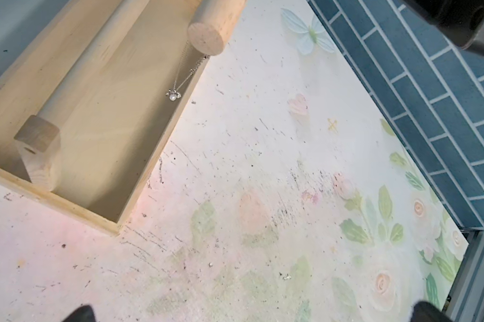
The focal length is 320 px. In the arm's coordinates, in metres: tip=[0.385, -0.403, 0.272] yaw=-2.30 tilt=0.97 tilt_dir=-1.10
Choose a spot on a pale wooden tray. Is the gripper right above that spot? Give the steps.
Pale wooden tray: pixel (116, 131)
Going straight down, the gripper lands at: (124, 285)
Gap right in the picture ≈ -0.030 m
Gap up in the picture ≈ 0.140 m
Picture right, in the arm's axes = (cos(yaw), sin(yaw)) = (cos(-2.30), sin(-2.30)) = (-0.666, -0.746)
Picture up, in the arm's axes = (-sin(yaw), cos(yaw)) = (0.746, -0.666)
Move = gap right × picture right + gap up × picture up = -0.030 × (-0.666, -0.746) + 0.140 × (0.746, -0.666) = (0.124, -0.071) m
New position = tip + move = (0.385, -0.403) + (0.124, -0.071) = (0.509, -0.474) m
Distance to move = √(0.124² + (-0.071)²) = 0.143 m
Lined up (within 0.02 m)? 0.143 ≥ 0.02, so no
